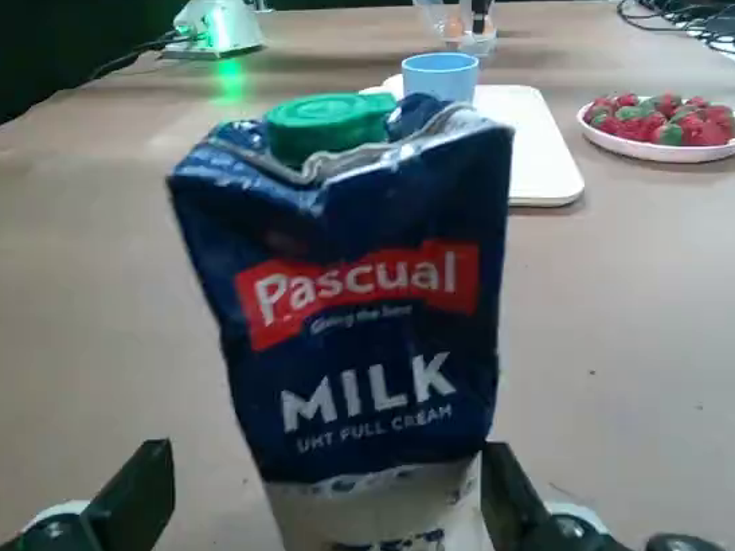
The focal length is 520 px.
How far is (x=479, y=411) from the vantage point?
0.436 feet

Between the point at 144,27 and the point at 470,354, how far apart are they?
4.209 feet

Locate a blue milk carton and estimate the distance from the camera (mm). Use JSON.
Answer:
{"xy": [360, 331], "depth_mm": 115}

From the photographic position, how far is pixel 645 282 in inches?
15.06

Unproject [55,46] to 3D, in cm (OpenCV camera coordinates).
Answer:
(-56.2, -41.4, 91.5)

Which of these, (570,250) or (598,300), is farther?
(570,250)

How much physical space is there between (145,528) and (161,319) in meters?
0.270

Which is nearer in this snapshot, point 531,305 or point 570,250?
point 531,305

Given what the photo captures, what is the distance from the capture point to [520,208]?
48.5 cm

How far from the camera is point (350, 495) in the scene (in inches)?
5.52

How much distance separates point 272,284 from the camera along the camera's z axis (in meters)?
0.106

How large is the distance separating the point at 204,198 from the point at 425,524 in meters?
0.112

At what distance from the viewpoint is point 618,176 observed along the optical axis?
1.743 feet

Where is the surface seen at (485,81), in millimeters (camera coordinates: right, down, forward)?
(196, -323, 858)

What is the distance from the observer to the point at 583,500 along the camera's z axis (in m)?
0.247

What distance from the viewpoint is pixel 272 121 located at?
12.4cm

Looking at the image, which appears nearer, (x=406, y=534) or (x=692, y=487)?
(x=406, y=534)

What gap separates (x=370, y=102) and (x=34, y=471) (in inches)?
10.71
